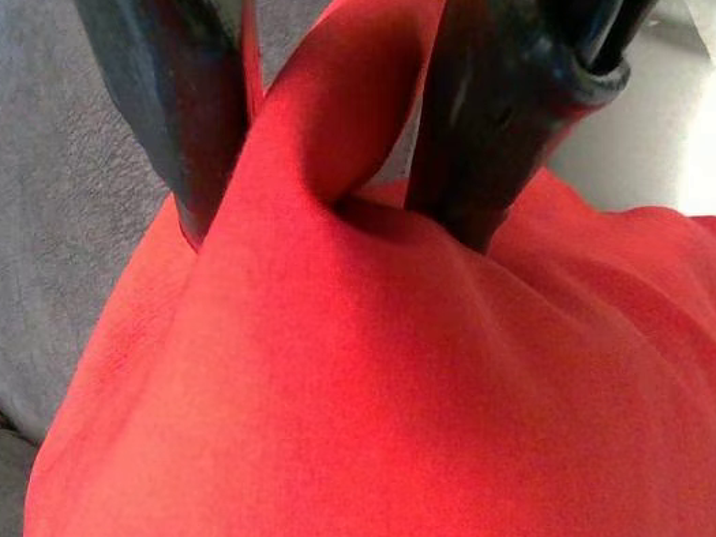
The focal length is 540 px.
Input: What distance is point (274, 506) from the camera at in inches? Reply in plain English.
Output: From the viewpoint of this photo, point (274, 506) is 2.1 in away.
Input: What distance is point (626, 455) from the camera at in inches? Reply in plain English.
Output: From the viewpoint of this photo, point (626, 455) is 2.9 in away.
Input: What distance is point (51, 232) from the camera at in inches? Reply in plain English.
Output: From the viewpoint of this photo, point (51, 232) is 9.6 in away.
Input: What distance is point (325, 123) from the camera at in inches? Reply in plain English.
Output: From the viewpoint of this photo, point (325, 123) is 2.5 in away.
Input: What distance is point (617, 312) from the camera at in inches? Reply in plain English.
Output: From the viewpoint of this photo, point (617, 312) is 3.9 in away.
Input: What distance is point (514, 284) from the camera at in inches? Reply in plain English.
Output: From the viewpoint of this photo, point (514, 284) is 3.1 in away.
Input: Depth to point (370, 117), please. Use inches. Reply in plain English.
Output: From where the picture was taken, point (370, 117) is about 2.8 in away.
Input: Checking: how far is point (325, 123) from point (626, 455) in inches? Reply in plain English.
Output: Point (325, 123) and point (626, 455) sit about 2.3 in from each other.
